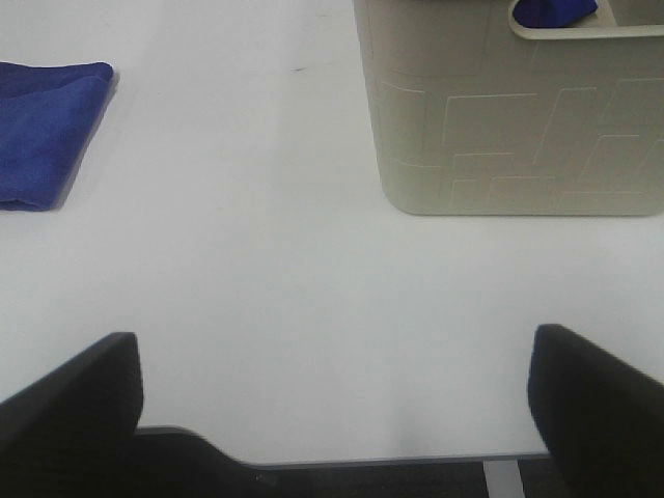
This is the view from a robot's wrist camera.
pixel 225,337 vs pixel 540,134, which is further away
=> Pixel 225,337.
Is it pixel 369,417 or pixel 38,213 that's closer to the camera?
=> Pixel 369,417.
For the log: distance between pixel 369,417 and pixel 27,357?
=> Around 23 centimeters.
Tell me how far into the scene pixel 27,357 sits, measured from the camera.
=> Around 36 centimeters.
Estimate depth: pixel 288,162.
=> Around 43 centimeters.
